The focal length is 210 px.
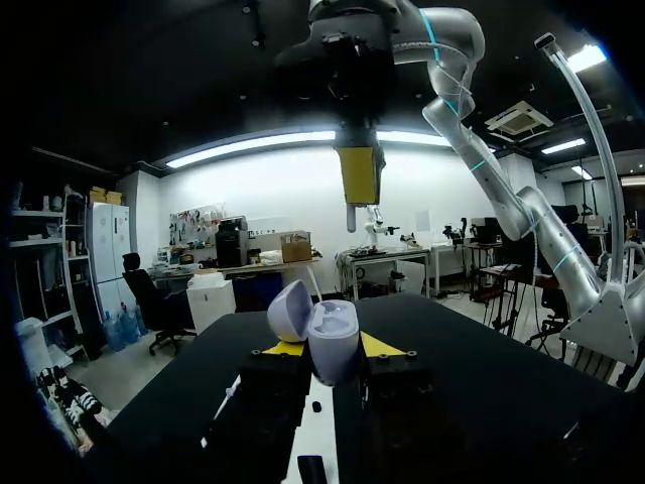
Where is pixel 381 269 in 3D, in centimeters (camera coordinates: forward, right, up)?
(325.3, 68.2, -24.5)

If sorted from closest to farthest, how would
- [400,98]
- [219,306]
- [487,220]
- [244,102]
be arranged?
[219,306] < [244,102] < [400,98] < [487,220]

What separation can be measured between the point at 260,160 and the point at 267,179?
0.375 meters

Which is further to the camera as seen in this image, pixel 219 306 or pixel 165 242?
pixel 165 242

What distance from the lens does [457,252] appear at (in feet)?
11.073

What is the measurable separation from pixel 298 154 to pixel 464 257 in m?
3.279

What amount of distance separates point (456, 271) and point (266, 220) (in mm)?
3302

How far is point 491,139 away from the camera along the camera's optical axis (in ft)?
9.283

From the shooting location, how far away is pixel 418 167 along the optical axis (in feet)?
10.652

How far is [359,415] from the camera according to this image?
0.685ft

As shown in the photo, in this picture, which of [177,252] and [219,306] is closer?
[219,306]

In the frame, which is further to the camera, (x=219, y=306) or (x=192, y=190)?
(x=192, y=190)

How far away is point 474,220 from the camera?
10.395 ft

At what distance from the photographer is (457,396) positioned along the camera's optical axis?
20.6 cm

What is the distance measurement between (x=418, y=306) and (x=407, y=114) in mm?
3370

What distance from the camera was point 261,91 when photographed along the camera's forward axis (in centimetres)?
223.9

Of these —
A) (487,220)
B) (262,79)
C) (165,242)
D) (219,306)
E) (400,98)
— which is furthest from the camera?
(487,220)

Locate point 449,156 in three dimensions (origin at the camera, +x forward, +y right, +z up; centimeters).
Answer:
(331.3, 212.4, 183.4)

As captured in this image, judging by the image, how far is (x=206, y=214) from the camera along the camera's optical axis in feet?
9.486

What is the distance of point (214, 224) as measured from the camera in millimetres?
2908

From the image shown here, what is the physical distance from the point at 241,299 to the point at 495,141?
16.887 ft

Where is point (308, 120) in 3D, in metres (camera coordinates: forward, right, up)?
(2.613, -0.410, 1.919)

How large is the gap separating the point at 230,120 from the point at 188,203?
4.964ft
